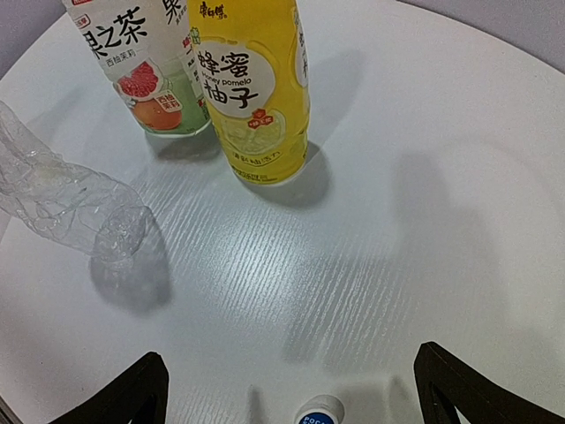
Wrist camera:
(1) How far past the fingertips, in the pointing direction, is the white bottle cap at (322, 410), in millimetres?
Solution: 35 mm
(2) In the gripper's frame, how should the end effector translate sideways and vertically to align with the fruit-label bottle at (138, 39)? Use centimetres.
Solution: left: 9.5 cm / up: 11.7 cm
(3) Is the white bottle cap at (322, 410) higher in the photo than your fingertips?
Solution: no
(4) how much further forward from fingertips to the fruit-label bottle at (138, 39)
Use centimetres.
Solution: 14.1 cm
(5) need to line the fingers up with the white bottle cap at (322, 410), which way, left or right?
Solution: right
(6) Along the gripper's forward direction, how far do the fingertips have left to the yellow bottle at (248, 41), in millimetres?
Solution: 90 mm
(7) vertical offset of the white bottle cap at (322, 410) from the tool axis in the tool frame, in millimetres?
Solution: down: 109 mm
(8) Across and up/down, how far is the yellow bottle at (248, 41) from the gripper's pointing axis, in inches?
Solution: left: 0.6 in / up: 4.0 in
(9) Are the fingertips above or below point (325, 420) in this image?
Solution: above
